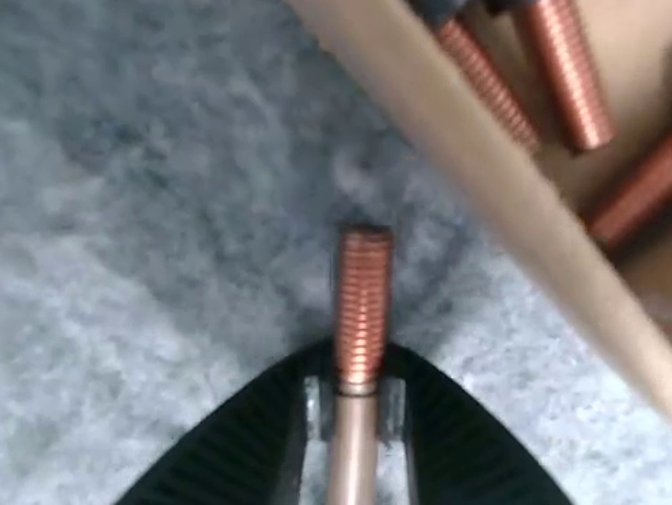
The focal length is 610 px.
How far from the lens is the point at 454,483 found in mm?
90

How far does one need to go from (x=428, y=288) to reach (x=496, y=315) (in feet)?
0.057

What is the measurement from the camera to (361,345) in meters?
0.116

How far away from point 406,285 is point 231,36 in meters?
0.062

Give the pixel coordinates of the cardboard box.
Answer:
[484,193]

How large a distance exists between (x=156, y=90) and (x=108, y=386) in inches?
2.55

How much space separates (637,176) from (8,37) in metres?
0.124

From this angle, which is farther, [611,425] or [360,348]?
[611,425]

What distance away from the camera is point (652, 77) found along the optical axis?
121 mm

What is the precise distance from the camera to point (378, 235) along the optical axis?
0.120 meters

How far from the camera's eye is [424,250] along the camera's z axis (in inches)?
5.18

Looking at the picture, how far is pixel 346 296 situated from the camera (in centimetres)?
11.8

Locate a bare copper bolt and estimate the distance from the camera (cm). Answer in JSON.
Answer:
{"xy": [363, 309], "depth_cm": 11.6}

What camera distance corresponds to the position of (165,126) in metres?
0.123

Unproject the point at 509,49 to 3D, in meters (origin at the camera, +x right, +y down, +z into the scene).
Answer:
(0.034, -0.040, 0.120)

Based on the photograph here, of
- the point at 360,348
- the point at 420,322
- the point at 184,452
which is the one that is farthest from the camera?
the point at 420,322

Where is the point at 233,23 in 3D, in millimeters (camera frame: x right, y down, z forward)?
(-19, -43, 118)

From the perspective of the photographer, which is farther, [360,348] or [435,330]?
[435,330]

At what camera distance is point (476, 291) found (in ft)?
0.442

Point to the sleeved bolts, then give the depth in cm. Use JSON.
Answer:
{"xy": [559, 56], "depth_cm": 10.5}
